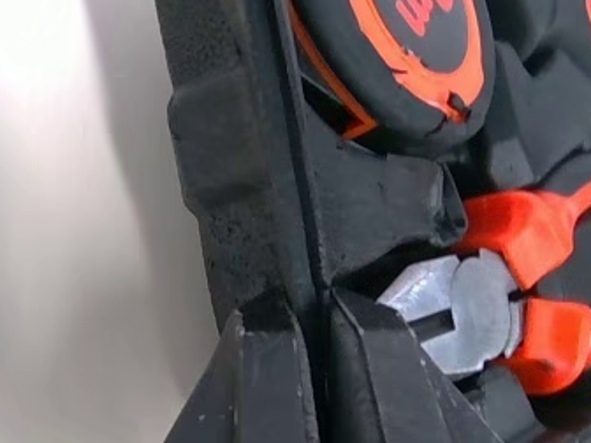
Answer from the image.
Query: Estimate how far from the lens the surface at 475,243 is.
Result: Maybe 135 millimetres.
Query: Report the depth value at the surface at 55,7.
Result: Estimated at 129 millimetres.
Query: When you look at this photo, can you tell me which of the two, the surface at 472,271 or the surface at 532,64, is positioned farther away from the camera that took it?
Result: Looks like the surface at 532,64.
